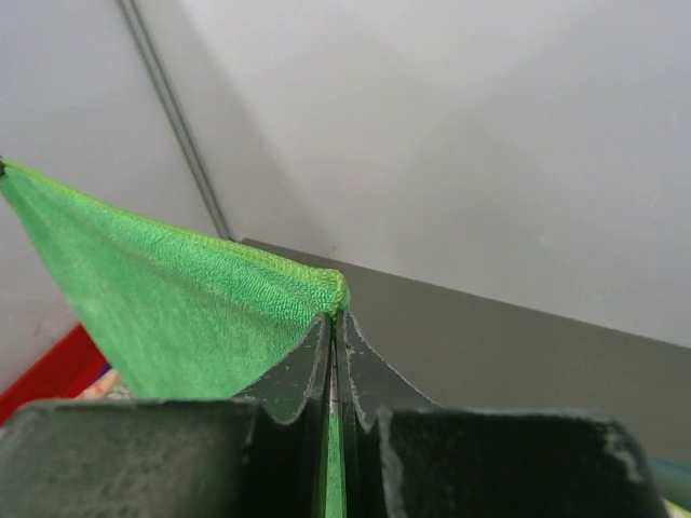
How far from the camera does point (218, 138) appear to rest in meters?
0.95

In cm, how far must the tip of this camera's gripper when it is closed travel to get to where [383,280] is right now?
78.3

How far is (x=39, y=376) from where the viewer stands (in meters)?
0.79

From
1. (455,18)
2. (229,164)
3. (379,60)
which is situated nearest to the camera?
(455,18)

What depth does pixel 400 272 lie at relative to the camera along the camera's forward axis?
0.92 m

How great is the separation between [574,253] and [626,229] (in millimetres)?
85

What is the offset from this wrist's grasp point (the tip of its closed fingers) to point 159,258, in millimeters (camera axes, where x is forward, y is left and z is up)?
(42, 80, 22)

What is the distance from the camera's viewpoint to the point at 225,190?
1058 millimetres

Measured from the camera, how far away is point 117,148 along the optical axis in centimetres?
85.3

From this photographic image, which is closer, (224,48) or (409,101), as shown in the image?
(409,101)

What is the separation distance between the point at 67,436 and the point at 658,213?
721 mm

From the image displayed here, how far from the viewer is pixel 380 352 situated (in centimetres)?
78.2

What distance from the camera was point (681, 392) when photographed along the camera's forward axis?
63.4cm

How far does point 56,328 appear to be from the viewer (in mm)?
834

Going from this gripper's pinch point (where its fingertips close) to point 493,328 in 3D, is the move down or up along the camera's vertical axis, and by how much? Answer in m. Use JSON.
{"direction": "down", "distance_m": 0.102}

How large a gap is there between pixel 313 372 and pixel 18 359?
94.2 cm

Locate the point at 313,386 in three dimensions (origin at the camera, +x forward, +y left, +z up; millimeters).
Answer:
(83, 6, -24)

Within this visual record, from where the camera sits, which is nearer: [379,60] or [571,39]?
[571,39]

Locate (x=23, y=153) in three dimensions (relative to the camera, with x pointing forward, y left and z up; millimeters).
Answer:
(720, 555, 188)

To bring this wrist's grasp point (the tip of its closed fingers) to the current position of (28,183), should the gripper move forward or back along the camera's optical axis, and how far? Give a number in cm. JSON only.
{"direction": "forward", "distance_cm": 11.1}

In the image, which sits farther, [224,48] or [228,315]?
[224,48]

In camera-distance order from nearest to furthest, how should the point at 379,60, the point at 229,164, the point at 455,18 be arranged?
the point at 455,18, the point at 379,60, the point at 229,164

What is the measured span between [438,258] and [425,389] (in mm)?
261

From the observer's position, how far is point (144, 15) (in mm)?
830

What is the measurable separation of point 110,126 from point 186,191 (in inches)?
8.96

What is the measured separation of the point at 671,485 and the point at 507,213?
430mm

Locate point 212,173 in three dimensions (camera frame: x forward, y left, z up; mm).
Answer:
(1040, 328, 221)
